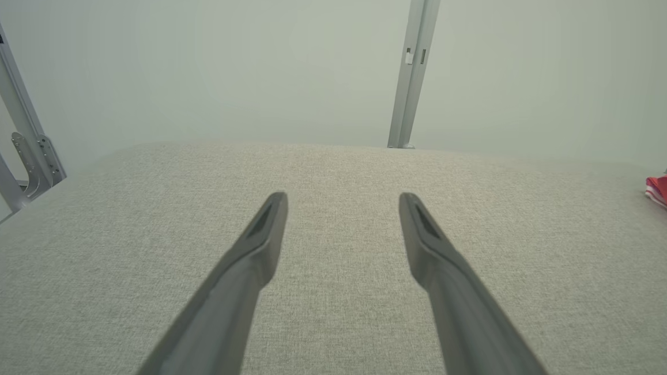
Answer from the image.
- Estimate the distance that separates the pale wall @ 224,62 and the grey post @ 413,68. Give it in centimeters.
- approx. 48.0 centimeters
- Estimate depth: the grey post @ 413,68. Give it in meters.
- approx. 0.724 meters
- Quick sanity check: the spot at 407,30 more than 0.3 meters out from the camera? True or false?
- true
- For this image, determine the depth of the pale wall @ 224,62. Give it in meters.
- approx. 0.693 meters
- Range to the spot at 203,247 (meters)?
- approx. 0.260 meters
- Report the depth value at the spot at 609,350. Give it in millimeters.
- approx. 200 millimeters
